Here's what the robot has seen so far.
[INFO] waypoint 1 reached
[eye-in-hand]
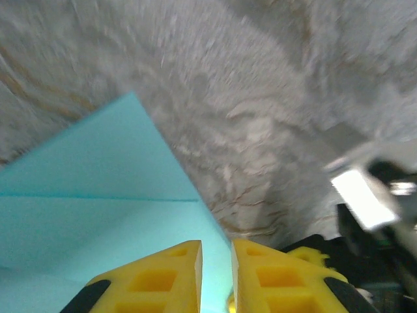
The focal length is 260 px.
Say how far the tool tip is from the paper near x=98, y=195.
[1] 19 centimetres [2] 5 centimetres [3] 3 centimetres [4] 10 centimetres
2
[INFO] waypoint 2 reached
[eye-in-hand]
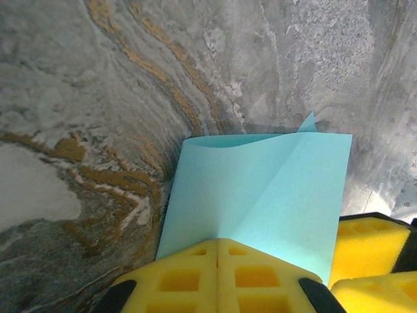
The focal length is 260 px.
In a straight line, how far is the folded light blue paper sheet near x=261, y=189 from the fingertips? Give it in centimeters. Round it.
3 centimetres
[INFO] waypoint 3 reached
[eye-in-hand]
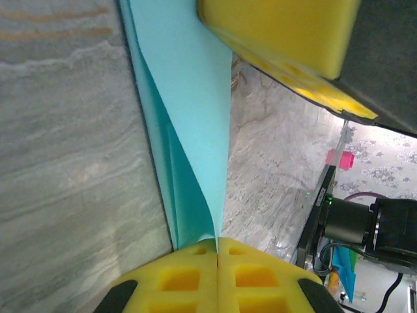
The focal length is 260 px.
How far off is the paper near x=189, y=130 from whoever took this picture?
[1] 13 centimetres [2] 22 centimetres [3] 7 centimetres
3
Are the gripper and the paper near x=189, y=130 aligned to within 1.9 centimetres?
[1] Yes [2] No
2
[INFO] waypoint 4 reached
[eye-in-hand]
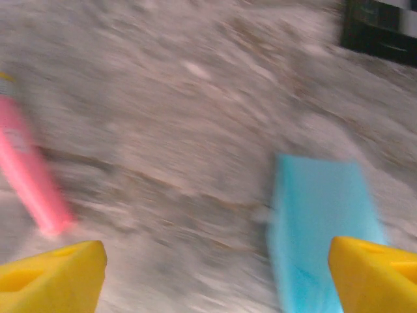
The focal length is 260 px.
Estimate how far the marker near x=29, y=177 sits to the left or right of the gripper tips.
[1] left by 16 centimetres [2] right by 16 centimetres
1
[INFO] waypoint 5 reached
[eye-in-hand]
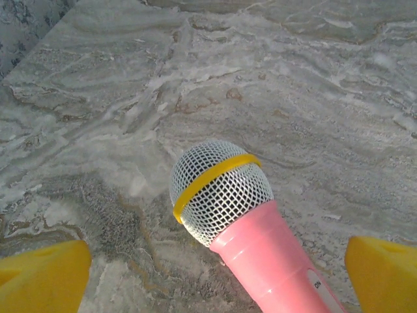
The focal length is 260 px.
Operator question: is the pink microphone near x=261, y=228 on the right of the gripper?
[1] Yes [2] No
1
